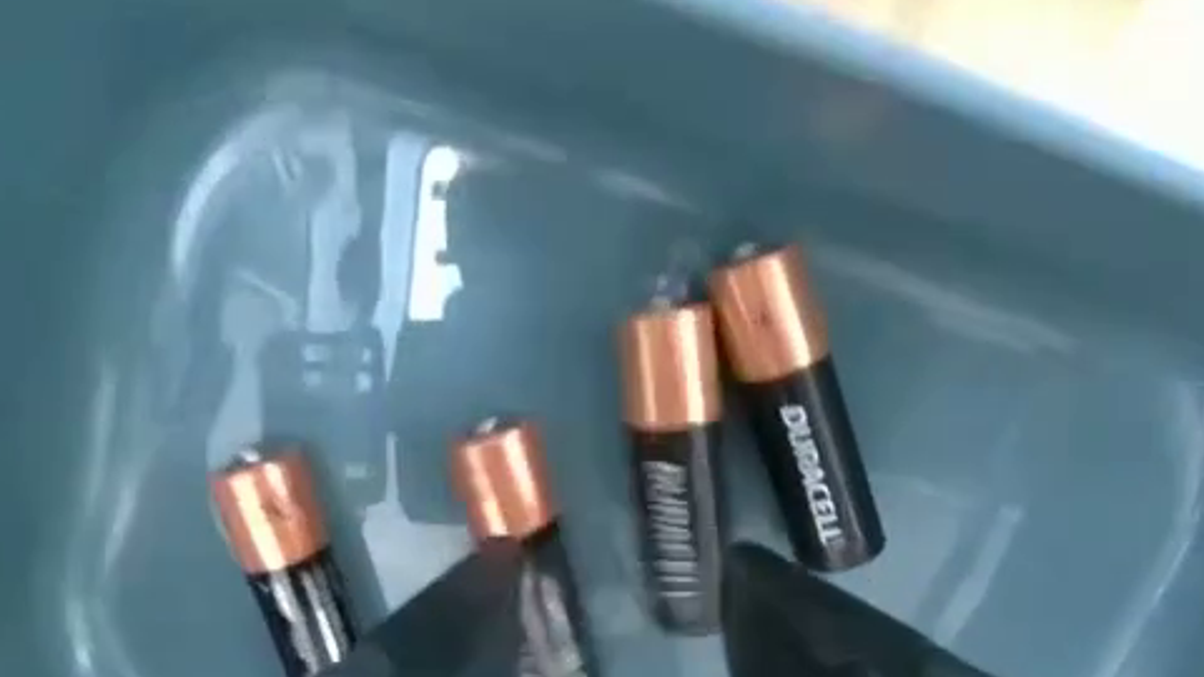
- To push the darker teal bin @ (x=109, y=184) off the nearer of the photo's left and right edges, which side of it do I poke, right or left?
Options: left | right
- right
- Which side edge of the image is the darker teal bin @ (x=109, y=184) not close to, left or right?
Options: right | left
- right
